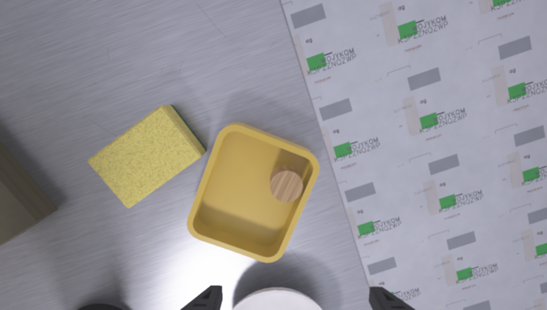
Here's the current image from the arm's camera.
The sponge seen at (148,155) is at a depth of 26.5 centimetres.
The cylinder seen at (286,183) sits 27.6 centimetres from the camera.
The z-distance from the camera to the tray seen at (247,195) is 30.3 centimetres.
